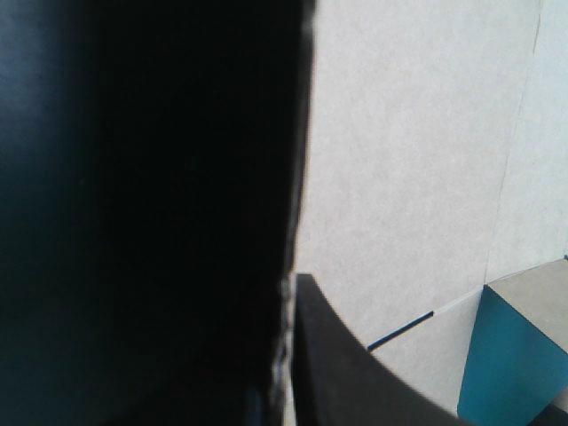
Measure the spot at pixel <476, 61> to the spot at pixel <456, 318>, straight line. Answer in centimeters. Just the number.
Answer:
18
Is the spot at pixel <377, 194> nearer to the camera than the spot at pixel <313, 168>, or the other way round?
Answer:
spot at pixel <313, 168>
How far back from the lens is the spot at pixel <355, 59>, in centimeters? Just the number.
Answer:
19
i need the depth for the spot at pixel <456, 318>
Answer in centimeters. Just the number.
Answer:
33
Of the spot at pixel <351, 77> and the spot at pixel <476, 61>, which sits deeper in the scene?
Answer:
spot at pixel <476, 61>
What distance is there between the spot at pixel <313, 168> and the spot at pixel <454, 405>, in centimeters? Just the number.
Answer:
29
